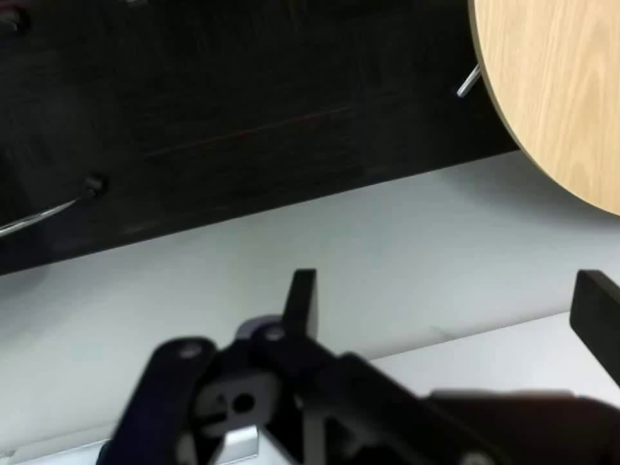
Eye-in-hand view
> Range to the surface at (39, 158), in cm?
152.6 centimeters
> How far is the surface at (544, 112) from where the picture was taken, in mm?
615 millimeters
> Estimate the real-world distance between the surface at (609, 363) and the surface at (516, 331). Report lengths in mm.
507 millimeters
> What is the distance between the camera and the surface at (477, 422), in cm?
8.6 centimeters
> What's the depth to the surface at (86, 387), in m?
0.779 meters
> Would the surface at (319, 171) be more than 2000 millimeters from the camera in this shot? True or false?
False
